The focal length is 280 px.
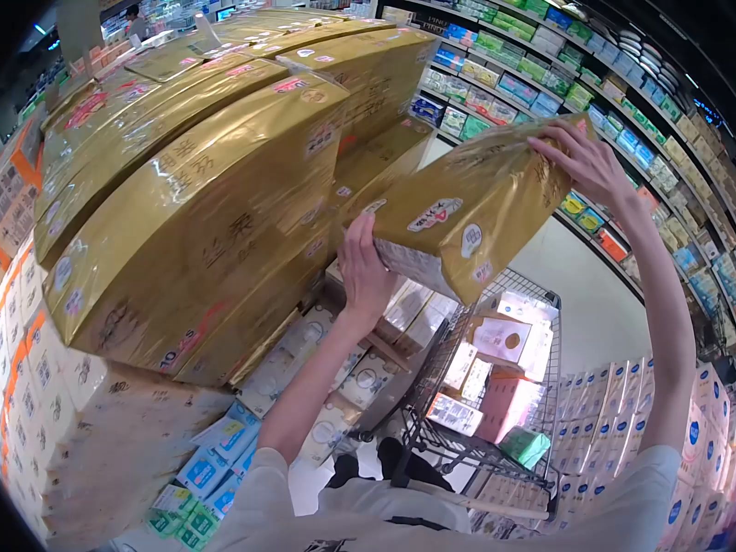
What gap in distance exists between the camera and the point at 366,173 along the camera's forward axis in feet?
1.963

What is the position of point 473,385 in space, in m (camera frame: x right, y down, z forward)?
(0.357, 0.375, 0.869)

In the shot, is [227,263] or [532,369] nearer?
[227,263]

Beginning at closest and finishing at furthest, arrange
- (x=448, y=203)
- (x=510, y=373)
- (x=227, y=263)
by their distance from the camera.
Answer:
(x=448, y=203), (x=227, y=263), (x=510, y=373)

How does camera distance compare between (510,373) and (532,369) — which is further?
(510,373)

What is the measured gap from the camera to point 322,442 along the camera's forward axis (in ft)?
2.115

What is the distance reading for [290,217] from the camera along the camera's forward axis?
1.313 ft

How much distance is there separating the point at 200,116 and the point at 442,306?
0.702 metres

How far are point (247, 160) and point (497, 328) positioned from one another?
964 millimetres

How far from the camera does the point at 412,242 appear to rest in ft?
0.931

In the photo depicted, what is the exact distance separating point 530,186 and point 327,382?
37.2cm

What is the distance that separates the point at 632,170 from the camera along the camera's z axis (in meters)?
1.498

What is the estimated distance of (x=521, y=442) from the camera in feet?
2.174

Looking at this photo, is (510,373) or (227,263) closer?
(227,263)

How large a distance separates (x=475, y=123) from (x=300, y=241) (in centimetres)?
240.2

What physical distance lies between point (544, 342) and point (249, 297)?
95.9 cm

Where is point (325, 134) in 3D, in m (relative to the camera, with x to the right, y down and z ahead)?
(-0.054, -0.176, 0.318)

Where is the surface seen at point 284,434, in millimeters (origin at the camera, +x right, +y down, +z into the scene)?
(-115, 211, 326)

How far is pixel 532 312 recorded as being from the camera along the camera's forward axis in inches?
36.85

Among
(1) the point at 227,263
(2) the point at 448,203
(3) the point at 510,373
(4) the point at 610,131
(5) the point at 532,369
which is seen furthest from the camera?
(4) the point at 610,131

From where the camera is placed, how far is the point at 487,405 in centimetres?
98.4

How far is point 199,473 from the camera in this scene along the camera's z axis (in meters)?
0.529

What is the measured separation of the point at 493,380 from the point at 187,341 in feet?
3.533
